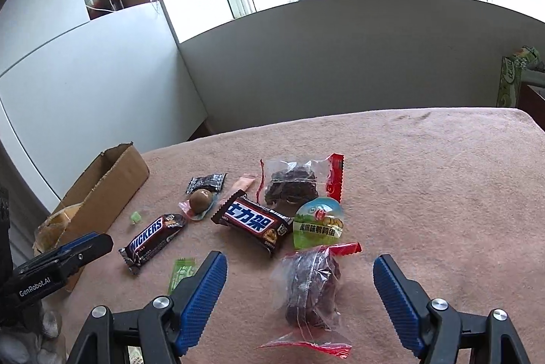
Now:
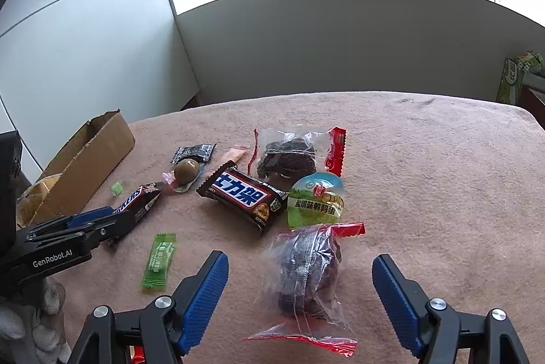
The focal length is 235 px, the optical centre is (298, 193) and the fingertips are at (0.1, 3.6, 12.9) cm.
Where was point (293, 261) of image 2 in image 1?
[296, 279]
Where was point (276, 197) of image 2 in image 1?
[282, 222]
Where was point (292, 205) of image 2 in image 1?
[297, 229]
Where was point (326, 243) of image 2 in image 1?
[324, 262]
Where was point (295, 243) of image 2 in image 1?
[298, 264]
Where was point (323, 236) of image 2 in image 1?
[322, 256]
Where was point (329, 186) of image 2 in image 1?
[329, 210]
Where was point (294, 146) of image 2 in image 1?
[296, 174]
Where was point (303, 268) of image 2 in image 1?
[304, 285]
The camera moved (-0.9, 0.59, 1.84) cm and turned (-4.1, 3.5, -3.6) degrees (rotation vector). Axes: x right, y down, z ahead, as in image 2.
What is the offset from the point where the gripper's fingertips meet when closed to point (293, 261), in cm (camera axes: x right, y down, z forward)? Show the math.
Match in image 1: (296, 279)
Lens distortion: small
Corrected for the turn = (296, 279) rotated by (4.1, -3.5, 3.6) degrees = (277, 260)
Shift in x = 277 - 293 = -16 px
Pixels from centre = 277 - 298 = -21 px
Depth = (focal length * move right - pixels from centre * move ahead) / shift = (235 * (-0.9) - (-21) * 1.84) / (-16) = (-211.5 - (-38.64)) / (-16) = -172.86 / (-16) = 10.8 cm
Right of the camera = (x - centre x) * depth / focal length = (293 - 298) * 10.8 / 235 = -0.2 cm
Down from the camera = (y - centre y) * depth / focal length = (261 - 193) * 10.8 / 235 = 3.1 cm
From the fingertips = (right, down, depth) - fingertips = (-0.2, 3.1, 10.8) - (0.1, 3.6, 12.9) = (-0.3, -0.5, -2.1) cm
Would the fingertips close on that exact spot? yes
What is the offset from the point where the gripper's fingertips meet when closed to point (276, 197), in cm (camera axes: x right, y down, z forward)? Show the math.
Match in image 1: (282, 222)
Lens distortion: small
Corrected for the turn = (282, 222) rotated by (4.1, -3.5, 3.6) degrees = (266, 204)
Shift in x = 266 - 276 = -10 px
Pixels from centre = 266 - 298 = -32 px
Depth = (focal length * move right - pixels from centre * move ahead) / shift = (235 * (-0.9) - (-32) * 1.84) / (-10) = (-211.5 - (-58.88)) / (-10) = -152.62 / (-10) = 15.3 cm
Right of the camera = (x - centre x) * depth / focal length = (276 - 298) * 15.3 / 235 = -1.4 cm
Down from the camera = (y - centre y) * depth / focal length = (197 - 193) * 15.3 / 235 = 0.3 cm
From the fingertips = (right, down, depth) - fingertips = (-1.4, 0.3, 15.3) - (0.1, 3.6, 12.9) = (-1.5, -3.3, 2.4) cm
Would the fingertips close on that exact spot? no
